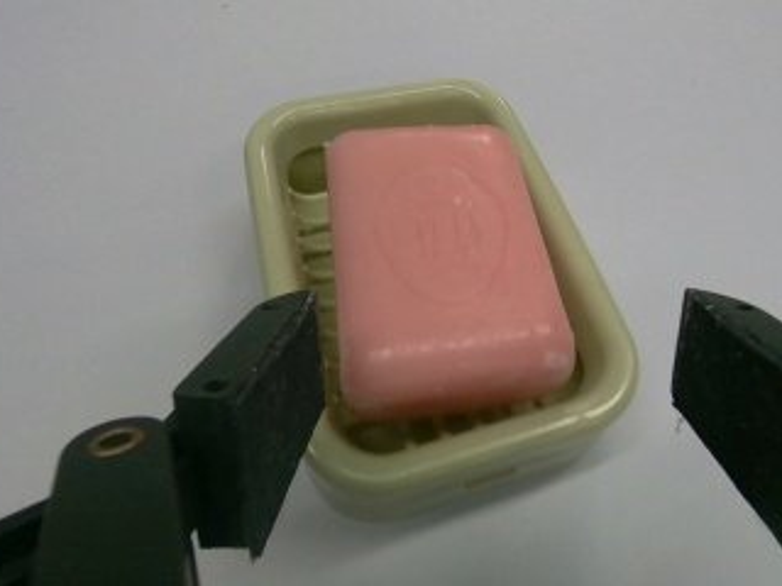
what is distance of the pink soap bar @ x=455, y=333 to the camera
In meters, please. About 0.117m.
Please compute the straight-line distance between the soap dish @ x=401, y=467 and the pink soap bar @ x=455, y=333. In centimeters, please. I'd say 3.1cm.
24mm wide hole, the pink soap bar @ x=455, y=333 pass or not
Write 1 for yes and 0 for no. 0
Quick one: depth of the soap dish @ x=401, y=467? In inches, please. The depth is 4.5in.
